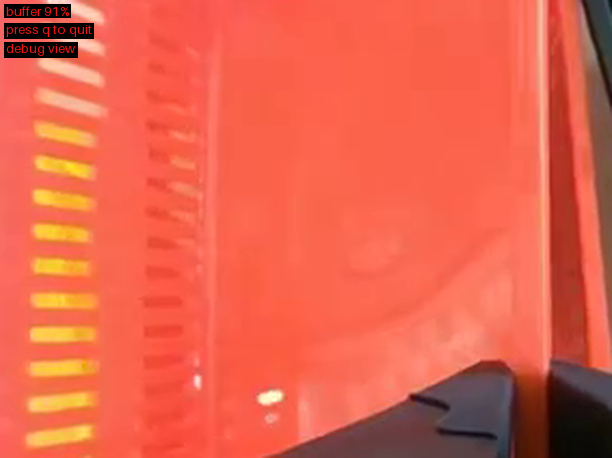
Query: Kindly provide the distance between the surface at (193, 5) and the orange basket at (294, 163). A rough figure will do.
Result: about 49 millimeters
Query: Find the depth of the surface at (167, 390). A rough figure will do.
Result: about 171 millimeters
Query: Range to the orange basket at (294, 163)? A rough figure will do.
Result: about 176 millimeters
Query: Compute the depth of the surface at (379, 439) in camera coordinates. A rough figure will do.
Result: about 59 millimeters
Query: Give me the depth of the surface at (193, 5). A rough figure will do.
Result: about 189 millimeters
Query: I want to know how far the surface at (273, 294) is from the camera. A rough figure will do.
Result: about 173 millimeters
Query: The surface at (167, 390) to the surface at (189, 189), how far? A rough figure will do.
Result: about 49 millimeters
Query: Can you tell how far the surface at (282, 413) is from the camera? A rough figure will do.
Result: about 169 millimeters
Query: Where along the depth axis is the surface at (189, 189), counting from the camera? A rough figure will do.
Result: about 183 millimeters
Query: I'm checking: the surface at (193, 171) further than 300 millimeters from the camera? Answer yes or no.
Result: no
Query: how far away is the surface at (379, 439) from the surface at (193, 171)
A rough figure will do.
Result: about 133 millimeters
